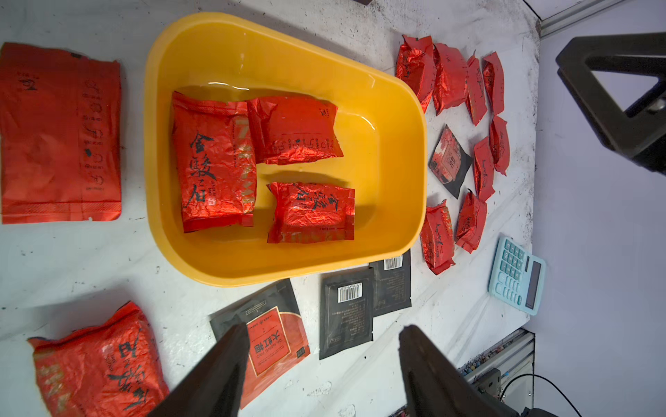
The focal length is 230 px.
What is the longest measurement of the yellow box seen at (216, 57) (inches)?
9.6 inches.

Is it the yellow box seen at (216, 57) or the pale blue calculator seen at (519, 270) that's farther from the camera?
The pale blue calculator.

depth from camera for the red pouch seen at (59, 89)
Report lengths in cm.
14.4 centimetres.

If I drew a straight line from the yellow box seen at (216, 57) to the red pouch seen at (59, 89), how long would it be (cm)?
9.5 centimetres.

